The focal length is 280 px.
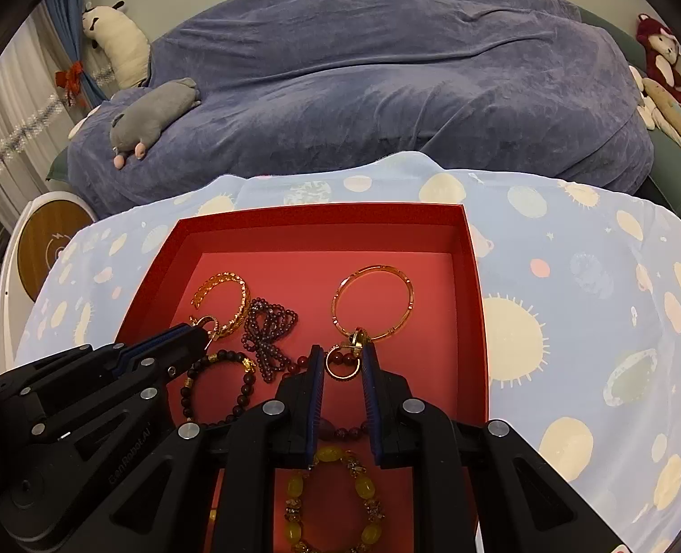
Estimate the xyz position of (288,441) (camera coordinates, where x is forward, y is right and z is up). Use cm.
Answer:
(6.7, -1.5, -4.6)

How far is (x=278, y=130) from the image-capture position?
2.100 feet

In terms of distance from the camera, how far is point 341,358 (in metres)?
0.170

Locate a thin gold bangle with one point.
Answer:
(373, 298)

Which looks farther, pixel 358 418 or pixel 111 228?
pixel 111 228

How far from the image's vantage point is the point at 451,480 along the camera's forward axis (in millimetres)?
48

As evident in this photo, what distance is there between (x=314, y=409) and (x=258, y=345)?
116 millimetres

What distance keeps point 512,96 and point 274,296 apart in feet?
2.542

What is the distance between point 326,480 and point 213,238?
217 millimetres

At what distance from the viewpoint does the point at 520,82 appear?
53.4 cm

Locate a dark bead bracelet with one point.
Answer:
(216,388)

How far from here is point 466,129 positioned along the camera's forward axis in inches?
22.38

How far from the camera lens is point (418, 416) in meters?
0.073

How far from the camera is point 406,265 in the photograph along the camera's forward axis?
0.206 meters

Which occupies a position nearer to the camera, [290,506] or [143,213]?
[290,506]

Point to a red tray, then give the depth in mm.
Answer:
(474, 298), 135 mm

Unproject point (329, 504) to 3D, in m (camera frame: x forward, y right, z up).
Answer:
(0.119, -0.006, -0.129)

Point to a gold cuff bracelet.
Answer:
[223, 303]

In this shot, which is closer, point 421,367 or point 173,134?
point 421,367

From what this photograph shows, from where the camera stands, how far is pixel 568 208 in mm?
216

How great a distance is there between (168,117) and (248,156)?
1.571 ft
